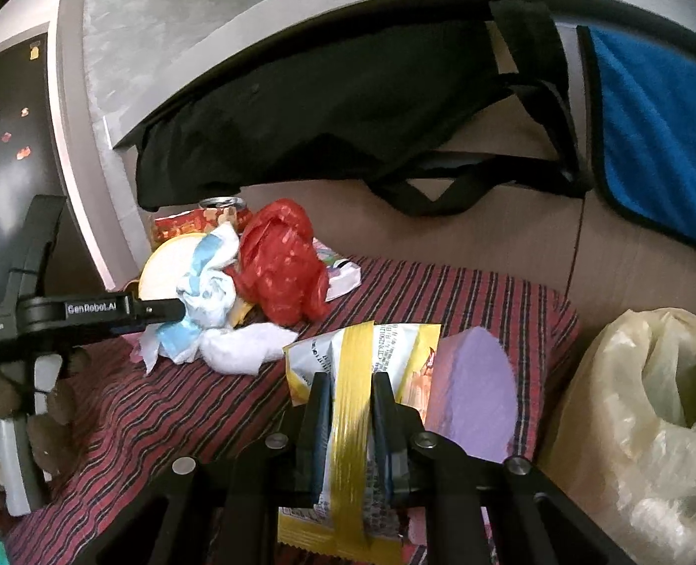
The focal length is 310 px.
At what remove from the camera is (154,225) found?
23.6 centimetres

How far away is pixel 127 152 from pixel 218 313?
0.69 m

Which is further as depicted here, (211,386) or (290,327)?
(290,327)

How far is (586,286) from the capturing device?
0.23 meters

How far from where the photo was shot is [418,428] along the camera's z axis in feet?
0.27

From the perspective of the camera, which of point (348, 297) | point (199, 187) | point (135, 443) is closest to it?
point (135, 443)

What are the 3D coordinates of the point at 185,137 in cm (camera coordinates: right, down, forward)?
(-25.3, -23.2, 39.0)

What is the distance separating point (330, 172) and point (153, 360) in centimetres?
25.5

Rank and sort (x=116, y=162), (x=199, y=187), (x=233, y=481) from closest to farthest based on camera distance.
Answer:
(x=233, y=481) < (x=199, y=187) < (x=116, y=162)

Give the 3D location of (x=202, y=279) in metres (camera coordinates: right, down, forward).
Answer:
(-0.118, -0.004, 0.228)

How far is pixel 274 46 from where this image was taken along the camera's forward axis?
267 mm

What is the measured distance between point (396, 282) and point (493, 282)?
97 mm

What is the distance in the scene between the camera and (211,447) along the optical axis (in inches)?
6.53

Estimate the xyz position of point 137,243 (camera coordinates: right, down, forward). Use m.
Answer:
(-0.594, -0.120, 0.710)

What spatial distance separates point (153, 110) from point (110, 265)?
1.791 feet

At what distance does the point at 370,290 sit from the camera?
300mm

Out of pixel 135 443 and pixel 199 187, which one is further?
pixel 199 187

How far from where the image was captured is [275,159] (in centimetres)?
33.0

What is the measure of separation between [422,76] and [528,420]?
0.27m

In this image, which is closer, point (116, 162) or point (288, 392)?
point (288, 392)

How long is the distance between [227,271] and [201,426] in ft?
0.42

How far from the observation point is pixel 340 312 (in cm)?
27.7

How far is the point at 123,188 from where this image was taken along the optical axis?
2.089 ft
